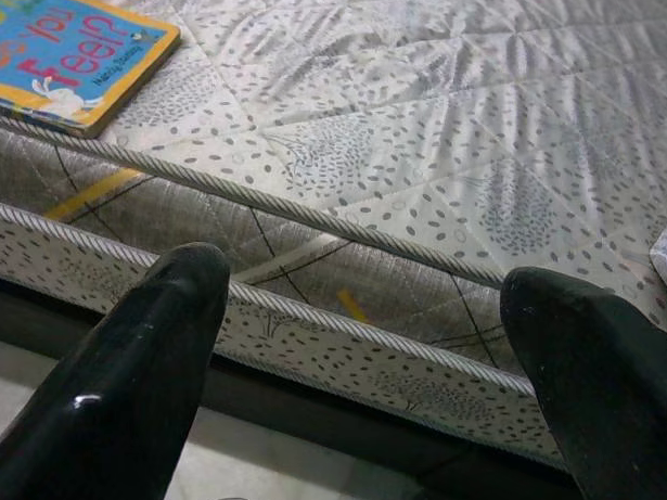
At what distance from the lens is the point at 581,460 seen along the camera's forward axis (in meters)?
0.072

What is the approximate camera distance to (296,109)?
1.262 feet

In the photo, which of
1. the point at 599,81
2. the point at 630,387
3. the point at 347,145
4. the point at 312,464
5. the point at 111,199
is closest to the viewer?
the point at 630,387

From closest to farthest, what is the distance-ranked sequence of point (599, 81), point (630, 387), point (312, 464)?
point (630, 387)
point (599, 81)
point (312, 464)

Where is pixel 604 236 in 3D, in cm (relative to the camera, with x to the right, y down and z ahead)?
(22.1, -1.1, 35.2)

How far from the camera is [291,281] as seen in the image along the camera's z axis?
320 millimetres

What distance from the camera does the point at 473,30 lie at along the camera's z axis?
54.1 centimetres

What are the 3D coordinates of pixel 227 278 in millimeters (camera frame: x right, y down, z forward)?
(-25, 7, 102)

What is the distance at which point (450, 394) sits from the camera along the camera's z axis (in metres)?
0.372

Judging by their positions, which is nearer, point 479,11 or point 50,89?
point 50,89

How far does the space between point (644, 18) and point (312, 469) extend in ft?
2.797

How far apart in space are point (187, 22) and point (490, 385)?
0.445m

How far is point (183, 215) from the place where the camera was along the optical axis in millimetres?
314

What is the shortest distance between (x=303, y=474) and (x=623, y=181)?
51.4 cm

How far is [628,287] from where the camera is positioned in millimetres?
322

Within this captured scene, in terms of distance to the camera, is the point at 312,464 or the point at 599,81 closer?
the point at 599,81

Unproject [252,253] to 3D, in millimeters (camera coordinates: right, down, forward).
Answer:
(-59, 2, 316)

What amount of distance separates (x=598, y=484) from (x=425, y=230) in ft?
0.854

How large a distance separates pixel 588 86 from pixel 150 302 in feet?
1.914

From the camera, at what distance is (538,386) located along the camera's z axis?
8.6 cm

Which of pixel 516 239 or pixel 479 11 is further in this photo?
pixel 479 11

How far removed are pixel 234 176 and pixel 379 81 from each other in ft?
0.649

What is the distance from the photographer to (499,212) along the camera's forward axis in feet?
1.137
